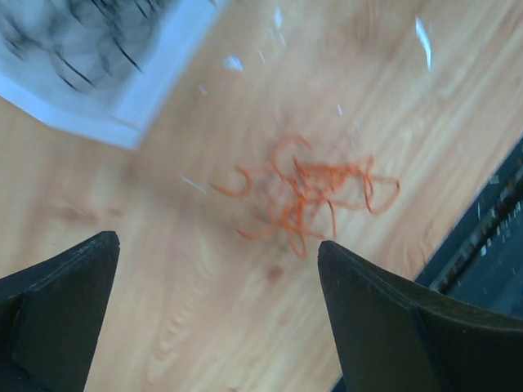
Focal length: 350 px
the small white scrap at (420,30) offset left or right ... Right by 14.1 centimeters.
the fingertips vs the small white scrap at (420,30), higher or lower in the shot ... Lower.
